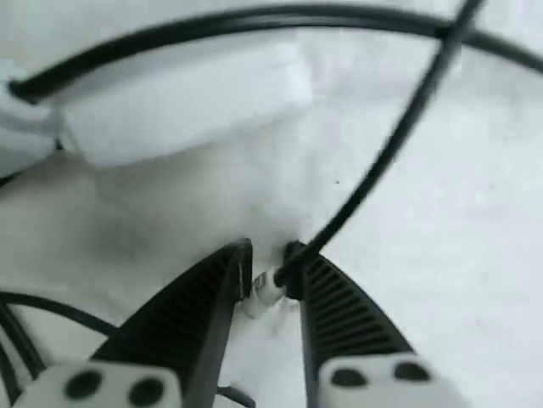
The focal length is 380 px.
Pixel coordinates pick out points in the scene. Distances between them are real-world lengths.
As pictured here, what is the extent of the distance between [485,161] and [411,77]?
3.2 cm

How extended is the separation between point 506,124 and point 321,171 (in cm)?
4.8

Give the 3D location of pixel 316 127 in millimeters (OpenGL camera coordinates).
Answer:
(9, 20, -99)

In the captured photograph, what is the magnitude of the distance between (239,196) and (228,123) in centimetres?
4.1

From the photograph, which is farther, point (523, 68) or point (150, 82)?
point (523, 68)

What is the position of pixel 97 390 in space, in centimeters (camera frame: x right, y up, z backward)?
(-3.3, -3.4, -6.9)

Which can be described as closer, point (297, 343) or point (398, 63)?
point (398, 63)

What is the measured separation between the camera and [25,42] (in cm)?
8.7

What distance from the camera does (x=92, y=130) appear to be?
7.1 cm

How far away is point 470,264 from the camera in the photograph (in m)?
0.119

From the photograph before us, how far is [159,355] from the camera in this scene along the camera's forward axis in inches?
3.24

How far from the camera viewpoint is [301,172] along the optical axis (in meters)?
0.105

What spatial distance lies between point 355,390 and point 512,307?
0.276ft

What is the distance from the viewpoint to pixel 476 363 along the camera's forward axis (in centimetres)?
14.0

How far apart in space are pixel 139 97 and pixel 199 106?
1.1 cm

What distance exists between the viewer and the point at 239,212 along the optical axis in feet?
0.365

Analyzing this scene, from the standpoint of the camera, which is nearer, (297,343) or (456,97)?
(456,97)

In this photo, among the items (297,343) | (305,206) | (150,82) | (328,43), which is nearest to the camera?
(150,82)

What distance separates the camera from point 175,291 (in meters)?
0.102

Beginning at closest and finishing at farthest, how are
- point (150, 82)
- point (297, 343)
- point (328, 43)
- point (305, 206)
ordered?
point (150, 82) < point (328, 43) < point (305, 206) < point (297, 343)

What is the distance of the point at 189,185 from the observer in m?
0.107

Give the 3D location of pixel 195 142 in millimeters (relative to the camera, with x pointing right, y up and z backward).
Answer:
(-16, 12, -73)

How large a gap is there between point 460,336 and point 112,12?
14.2 cm
